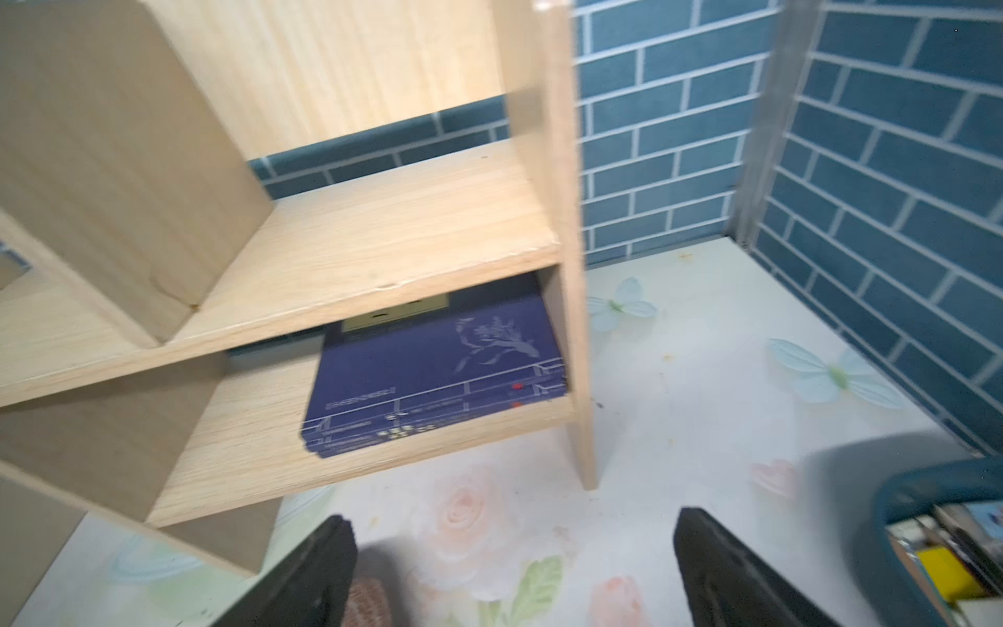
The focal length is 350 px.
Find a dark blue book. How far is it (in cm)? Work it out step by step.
Pixel: (434, 375)
Endpoints: (411, 318), (440, 427)
Size in the image = sqrt((440 - 411)^2 + (427 - 318)^2) = 113 px
True size ≈ 9.0 cm
Depth = focal length * true size / size in the image = 350 * 9.0 / 113 = 27.9 cm
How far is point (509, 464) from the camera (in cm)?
36.5
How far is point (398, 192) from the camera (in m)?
0.24
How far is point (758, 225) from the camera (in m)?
0.58
